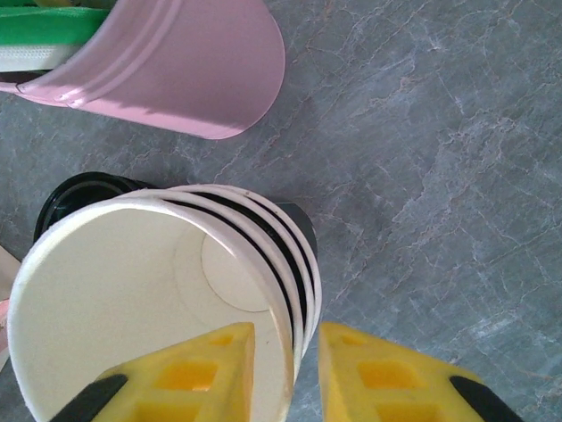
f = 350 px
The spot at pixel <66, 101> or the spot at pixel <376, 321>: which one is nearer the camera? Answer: the spot at pixel <66, 101>
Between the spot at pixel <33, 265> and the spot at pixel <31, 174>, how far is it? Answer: 0.24 m
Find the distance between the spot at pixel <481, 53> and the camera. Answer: 0.21 m
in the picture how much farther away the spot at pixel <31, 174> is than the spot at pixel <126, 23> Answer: 0.19 m
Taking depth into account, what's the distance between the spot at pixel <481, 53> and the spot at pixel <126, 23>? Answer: 0.21 m
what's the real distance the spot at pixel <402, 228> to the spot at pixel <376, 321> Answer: 0.07 m
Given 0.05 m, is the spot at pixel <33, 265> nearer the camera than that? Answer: nope
